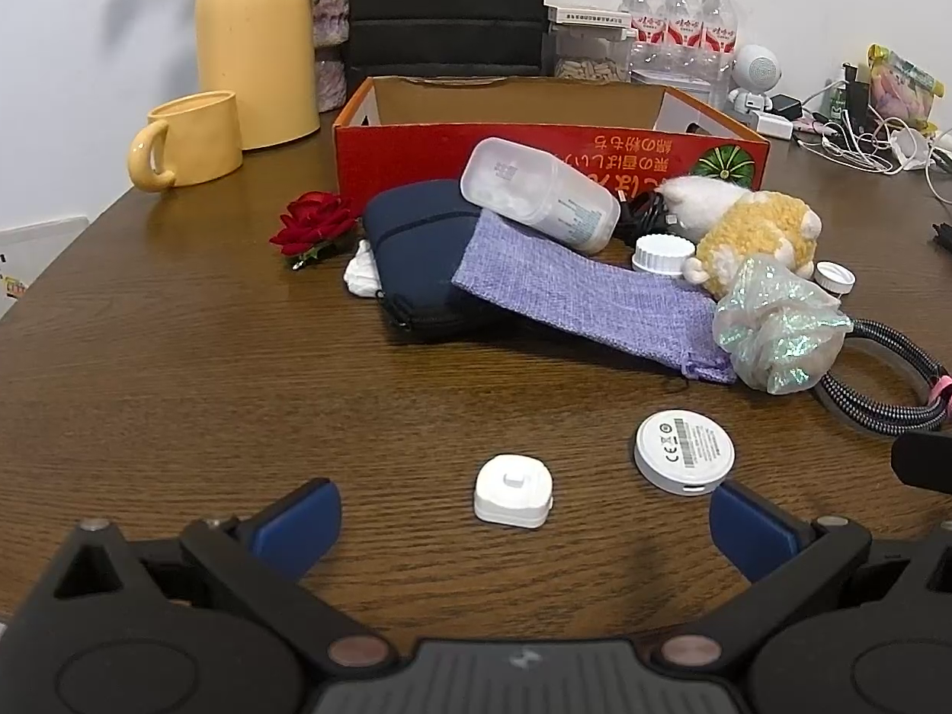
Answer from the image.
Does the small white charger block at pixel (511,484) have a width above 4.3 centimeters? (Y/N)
N.
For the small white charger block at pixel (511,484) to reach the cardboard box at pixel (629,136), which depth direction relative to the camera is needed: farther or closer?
Farther.
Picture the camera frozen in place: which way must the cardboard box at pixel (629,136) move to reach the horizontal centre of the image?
Left.
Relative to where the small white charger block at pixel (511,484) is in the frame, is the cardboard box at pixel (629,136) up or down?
Up.
